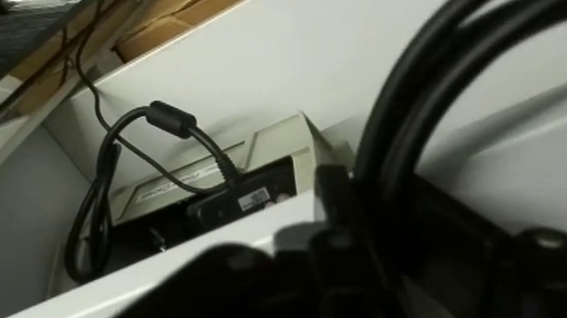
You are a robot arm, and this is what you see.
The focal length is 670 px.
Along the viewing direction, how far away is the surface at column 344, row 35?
Roughly 19.8 in.
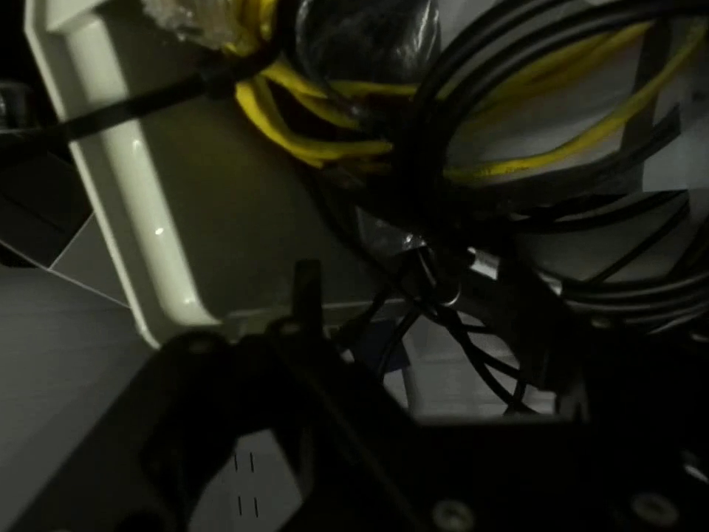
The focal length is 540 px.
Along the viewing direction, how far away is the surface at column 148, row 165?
Roughly 5.9 in.
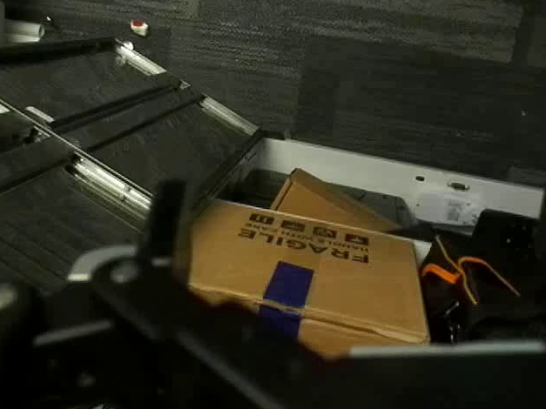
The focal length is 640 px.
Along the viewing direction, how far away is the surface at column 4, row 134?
Roughly 28.2 in.
